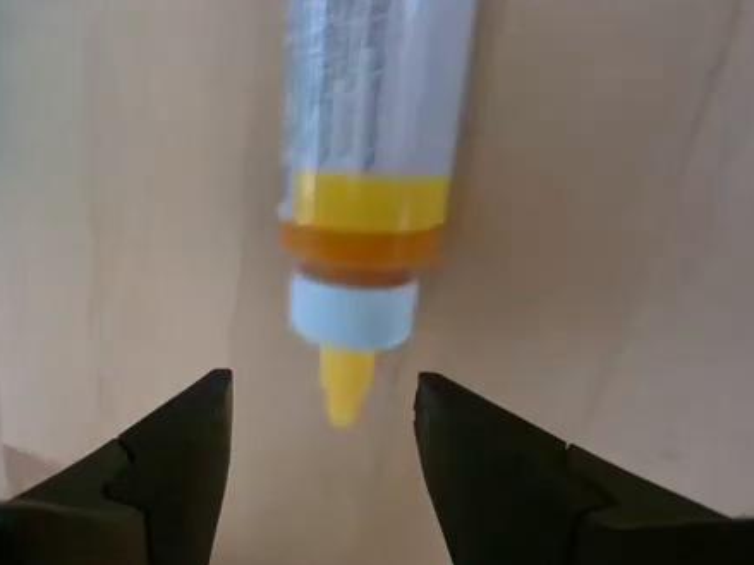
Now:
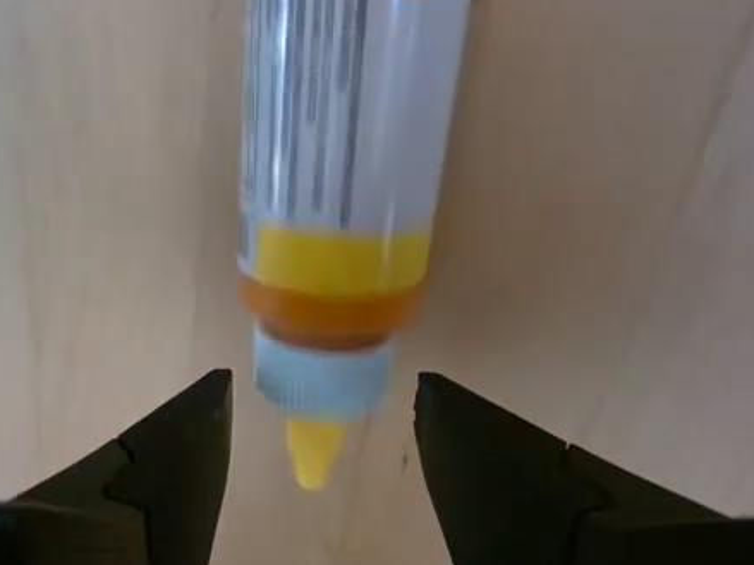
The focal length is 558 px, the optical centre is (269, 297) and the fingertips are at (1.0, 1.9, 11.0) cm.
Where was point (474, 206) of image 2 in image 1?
[487, 188]
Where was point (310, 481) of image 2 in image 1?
[341, 418]
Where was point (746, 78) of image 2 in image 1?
[735, 49]
